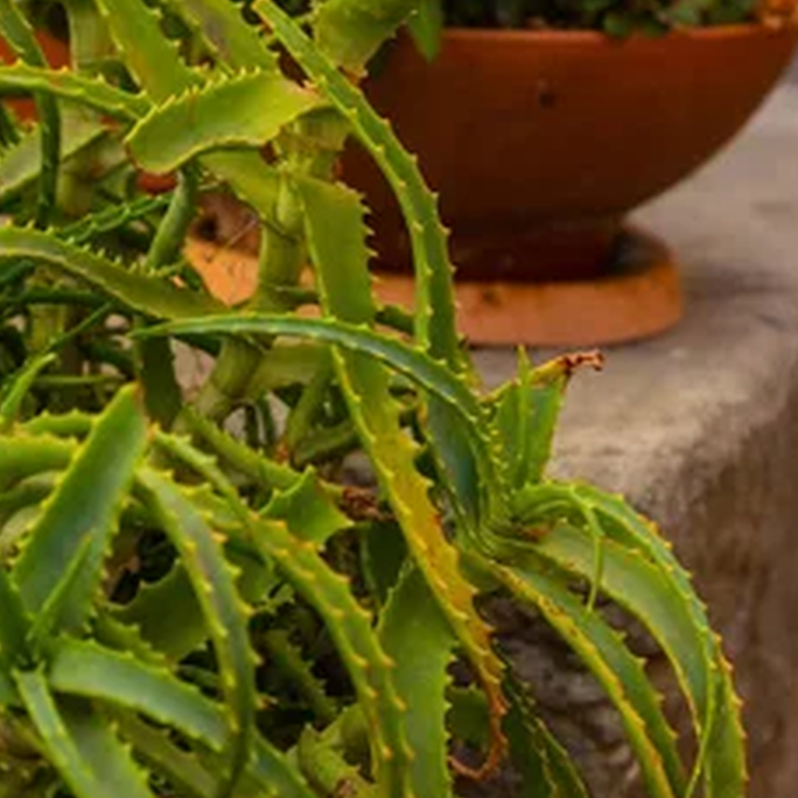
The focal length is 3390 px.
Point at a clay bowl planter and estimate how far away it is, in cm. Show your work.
Position in the image: (561, 138)
Endpoints: (365, 197), (789, 64)
Size in the image = sqrt((789 - 365)^2 + (197 - 64)^2) = 444 px
Real size: about 23.9 cm
Depth = focal length * real size / size in the image = 3390 * 23.9 / 444 = 182.5 cm
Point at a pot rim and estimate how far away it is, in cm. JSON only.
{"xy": [621, 40], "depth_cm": 180.9}
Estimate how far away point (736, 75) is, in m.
1.862
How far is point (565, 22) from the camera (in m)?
1.845
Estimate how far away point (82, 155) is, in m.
1.319
